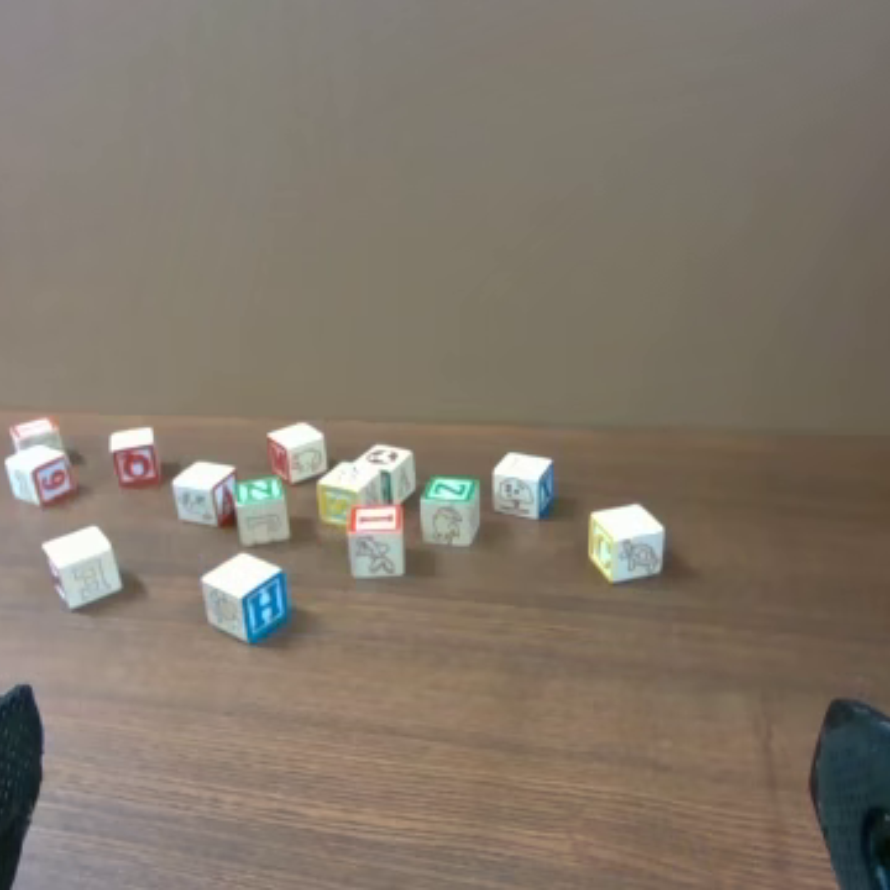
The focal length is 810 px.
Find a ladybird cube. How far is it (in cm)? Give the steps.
Position in the image: (448, 505)
Edges: (449, 478), (449, 545)
Apparent size = 545 - 478 = 67 px
Actual size ~ 4.0 cm
Distance from the camera = focal length * actual size / apparent size = 810 * 4.0 / 67 = 48.4 cm
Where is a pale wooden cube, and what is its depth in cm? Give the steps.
Position in the image: (80, 555)
Edges: (72, 533), (94, 598)
Apparent size = sqrt((94 - 72)**2 + (598 - 533)**2) = 69 px
Actual size ~ 3.9 cm
Distance from the camera = focal length * actual size / apparent size = 810 * 3.9 / 69 = 45.8 cm
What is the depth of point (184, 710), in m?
0.365
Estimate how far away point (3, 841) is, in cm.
8.7
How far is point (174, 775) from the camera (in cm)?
33.0
